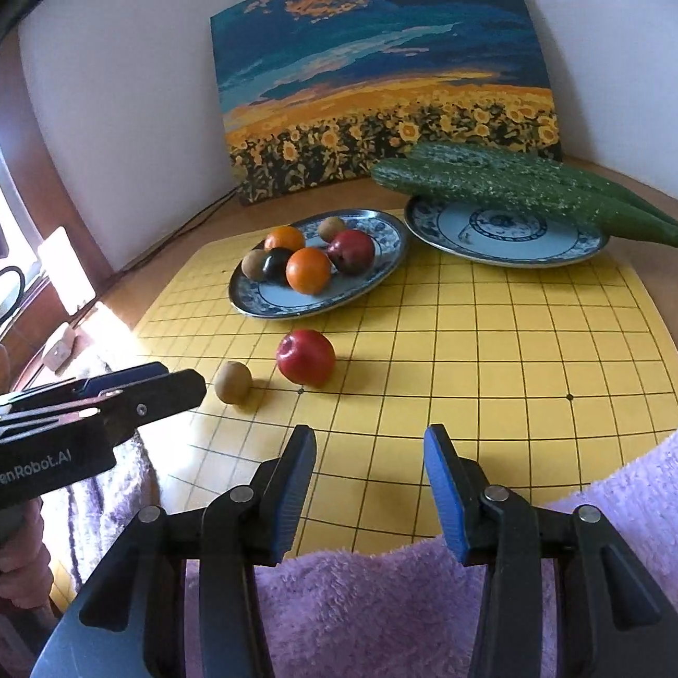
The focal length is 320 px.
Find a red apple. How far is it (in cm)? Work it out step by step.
Position in the image: (306, 358)
Edge pixels: (276, 352), (335, 362)
Span in pixels = sqrt((335 - 276)**2 + (362 - 352)**2) = 60 px
Real span ~ 3.1 cm
Distance = focal length * real span / span in pixels = 320 * 3.1 / 60 = 16.5 cm
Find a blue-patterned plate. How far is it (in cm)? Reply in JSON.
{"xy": [251, 305], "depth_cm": 22.2}
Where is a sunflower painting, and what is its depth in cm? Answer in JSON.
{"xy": [387, 89], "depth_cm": 32.9}
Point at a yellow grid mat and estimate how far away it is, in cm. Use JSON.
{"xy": [501, 355], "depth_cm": 16.1}
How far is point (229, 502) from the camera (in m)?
0.069
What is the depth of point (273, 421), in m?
0.164
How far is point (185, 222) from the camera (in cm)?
49.1
